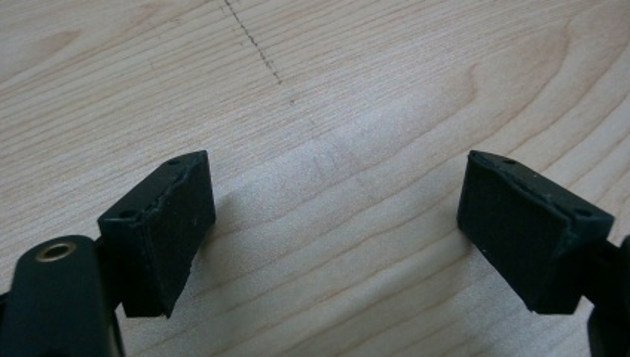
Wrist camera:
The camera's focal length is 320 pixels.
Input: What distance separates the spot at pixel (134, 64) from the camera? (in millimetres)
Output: 128
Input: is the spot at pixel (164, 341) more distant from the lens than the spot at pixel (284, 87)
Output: No
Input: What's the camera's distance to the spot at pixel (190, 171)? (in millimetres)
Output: 80
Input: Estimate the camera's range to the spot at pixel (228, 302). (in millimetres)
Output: 93
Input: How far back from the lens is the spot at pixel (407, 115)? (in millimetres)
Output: 120
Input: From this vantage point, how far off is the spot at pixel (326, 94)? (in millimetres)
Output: 123
